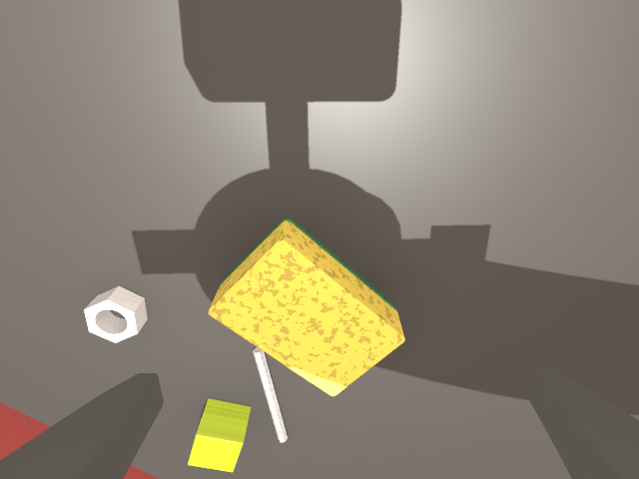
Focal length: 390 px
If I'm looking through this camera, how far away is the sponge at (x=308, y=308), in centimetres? 19.5 centimetres
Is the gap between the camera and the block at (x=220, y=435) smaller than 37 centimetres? yes
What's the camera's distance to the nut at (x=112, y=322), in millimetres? 235 millimetres
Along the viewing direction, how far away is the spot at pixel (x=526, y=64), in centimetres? 17.3 centimetres
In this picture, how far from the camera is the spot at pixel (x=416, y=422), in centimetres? 27.8 centimetres
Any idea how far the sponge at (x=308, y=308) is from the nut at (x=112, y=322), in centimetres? 12.0 centimetres
